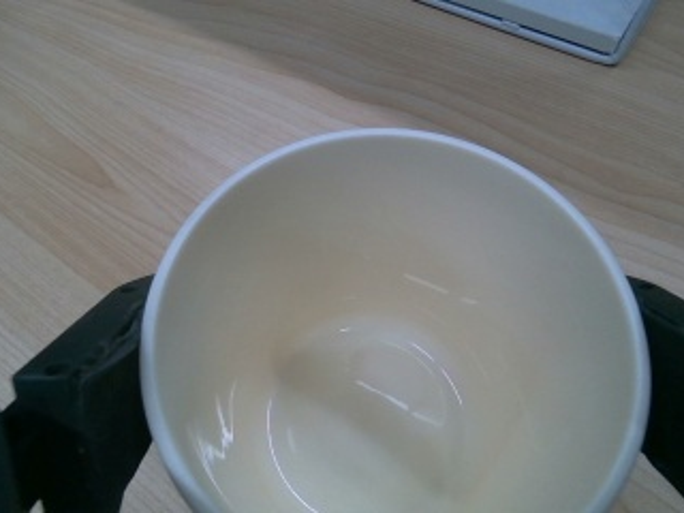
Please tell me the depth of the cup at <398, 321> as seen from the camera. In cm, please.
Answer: 12.3 centimeters
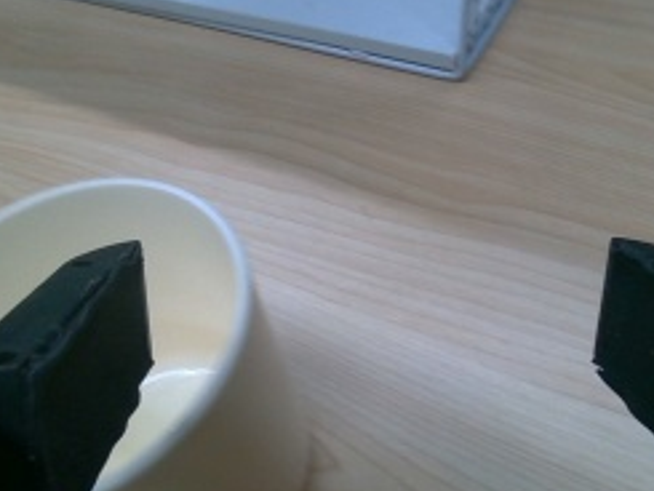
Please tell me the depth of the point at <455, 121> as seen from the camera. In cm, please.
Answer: 28.1 centimeters
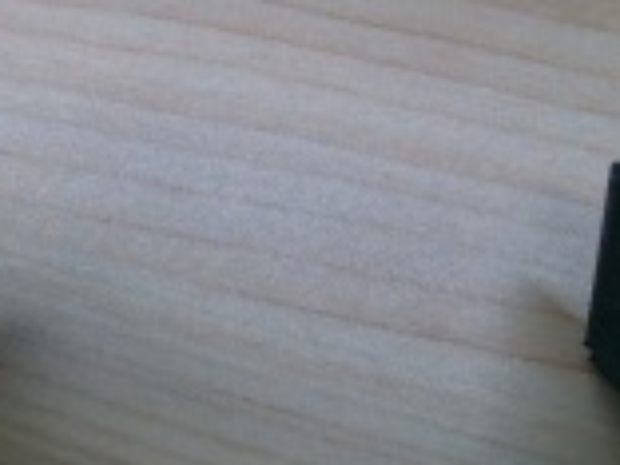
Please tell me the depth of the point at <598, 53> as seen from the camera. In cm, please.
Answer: 12.9 centimeters
